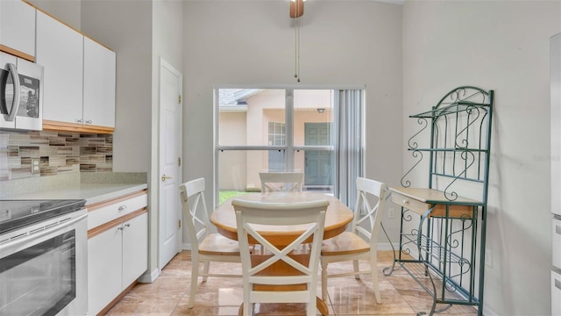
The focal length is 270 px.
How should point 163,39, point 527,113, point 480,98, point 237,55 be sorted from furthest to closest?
1. point 237,55
2. point 163,39
3. point 480,98
4. point 527,113

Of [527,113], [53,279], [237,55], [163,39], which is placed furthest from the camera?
[237,55]

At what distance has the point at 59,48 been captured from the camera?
1.89 metres

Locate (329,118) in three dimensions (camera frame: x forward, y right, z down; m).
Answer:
(3.51, 0.63, -0.51)

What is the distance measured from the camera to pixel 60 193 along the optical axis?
6.25ft

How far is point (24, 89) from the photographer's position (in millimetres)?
1604

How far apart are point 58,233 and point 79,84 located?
4.01 ft

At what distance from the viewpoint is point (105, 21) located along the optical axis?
2498 mm

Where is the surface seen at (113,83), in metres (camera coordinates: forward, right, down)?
(2.46, -1.53, -0.68)

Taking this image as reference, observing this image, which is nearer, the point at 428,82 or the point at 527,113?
the point at 527,113

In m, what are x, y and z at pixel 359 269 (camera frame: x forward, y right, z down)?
(2.82, 0.83, 1.16)

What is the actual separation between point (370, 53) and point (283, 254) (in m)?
2.92

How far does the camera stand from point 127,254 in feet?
7.16

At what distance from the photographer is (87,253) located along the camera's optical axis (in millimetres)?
1673

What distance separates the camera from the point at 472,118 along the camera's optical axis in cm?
219

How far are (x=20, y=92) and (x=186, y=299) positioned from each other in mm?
1861

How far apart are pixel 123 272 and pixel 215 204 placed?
1.41 metres

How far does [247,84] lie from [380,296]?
2.70 metres

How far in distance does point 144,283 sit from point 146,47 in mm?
2194

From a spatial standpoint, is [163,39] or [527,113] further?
[163,39]

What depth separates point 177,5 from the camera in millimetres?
3131

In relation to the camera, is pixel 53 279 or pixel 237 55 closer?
pixel 53 279

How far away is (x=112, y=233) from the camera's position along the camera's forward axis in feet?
6.56
